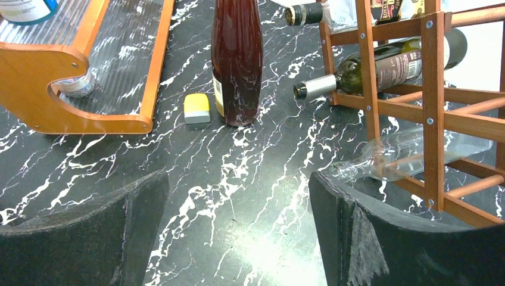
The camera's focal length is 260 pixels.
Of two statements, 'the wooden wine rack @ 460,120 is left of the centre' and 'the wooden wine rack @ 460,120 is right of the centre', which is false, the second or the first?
The first

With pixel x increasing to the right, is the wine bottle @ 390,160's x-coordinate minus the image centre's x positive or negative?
Positive

